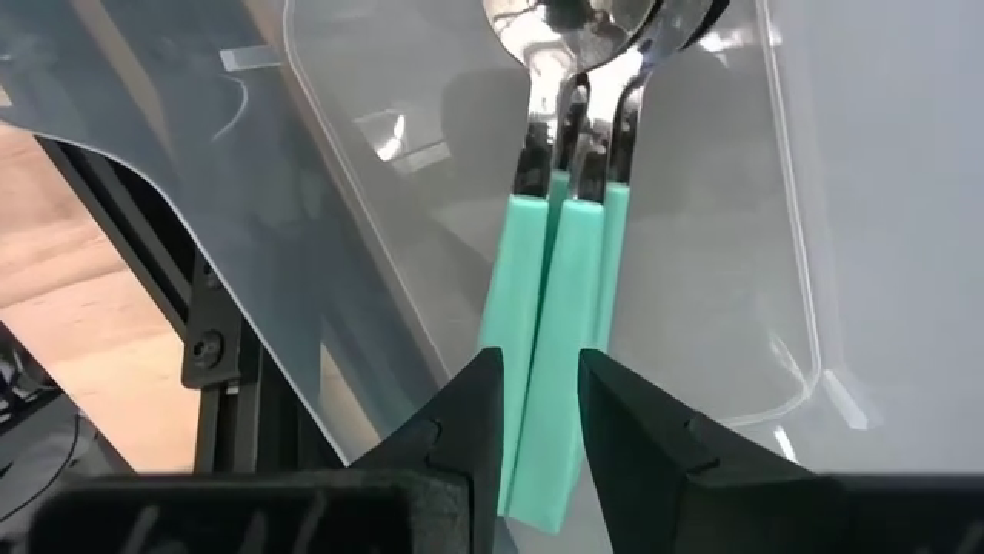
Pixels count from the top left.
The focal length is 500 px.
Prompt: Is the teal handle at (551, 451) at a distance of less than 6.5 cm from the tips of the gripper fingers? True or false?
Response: true

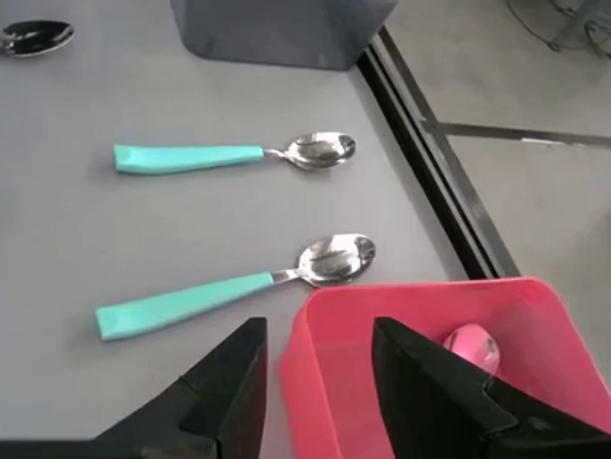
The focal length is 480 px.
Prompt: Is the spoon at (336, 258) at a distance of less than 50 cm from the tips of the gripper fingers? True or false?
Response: true

